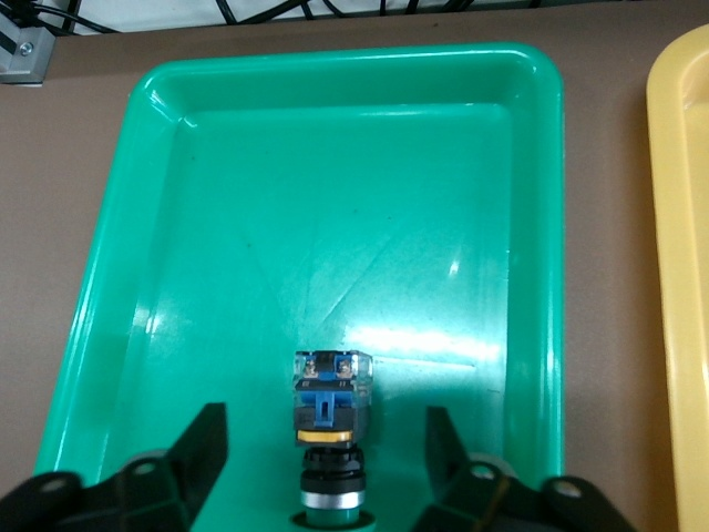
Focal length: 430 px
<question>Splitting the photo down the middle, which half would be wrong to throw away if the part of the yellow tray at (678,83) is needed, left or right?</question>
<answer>Right</answer>
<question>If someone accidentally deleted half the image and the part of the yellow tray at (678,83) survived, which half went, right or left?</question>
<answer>Left</answer>
